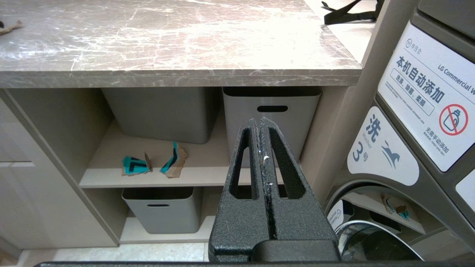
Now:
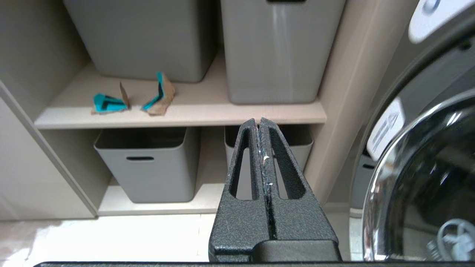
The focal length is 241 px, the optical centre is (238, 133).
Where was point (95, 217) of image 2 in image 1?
[117, 245]
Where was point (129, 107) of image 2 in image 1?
[151, 169]
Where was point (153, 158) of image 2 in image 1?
[168, 205]
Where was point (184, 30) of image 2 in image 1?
[195, 112]
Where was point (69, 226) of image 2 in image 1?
[96, 252]
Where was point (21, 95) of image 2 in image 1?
[71, 165]
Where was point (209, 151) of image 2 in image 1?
hidden
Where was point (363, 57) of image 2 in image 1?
[326, 154]
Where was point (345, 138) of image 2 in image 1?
[318, 199]
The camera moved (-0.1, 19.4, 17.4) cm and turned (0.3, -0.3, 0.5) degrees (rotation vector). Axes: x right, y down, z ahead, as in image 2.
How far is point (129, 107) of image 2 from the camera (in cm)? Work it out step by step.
In image 1: (151, 169)
Lens distortion: small
Corrected for the turn = (151, 169) rotated by (-0.3, 0.3, -0.5) degrees = (153, 171)
Disparity in y = 171 - 107 = 64 px
Pixels from centre = 171 - 133 = 38 px
Depth = (focal length * move down - pixels from centre * move ahead) / disparity = (241 * 19.4 - 38 * 17.4) / 64 = (4675.4 - 661.2) / 64 = 4014.2 / 64 = 62.7 cm
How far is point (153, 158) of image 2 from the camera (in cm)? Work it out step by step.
In image 1: (168, 205)
Lens distortion: small
Corrected for the turn = (168, 205) rotated by (-0.3, 0.3, -0.5) degrees = (170, 207)
Disparity in y = 207 - 158 = 49 px
Pixels from centre = 207 - 133 = 74 px
Depth = (focal length * move down - pixels from centre * move ahead) / disparity = (241 * 19.4 - 74 * 17.4) / 49 = (4675.4 - 1287.6) / 49 = 3387.8 / 49 = 69.1 cm
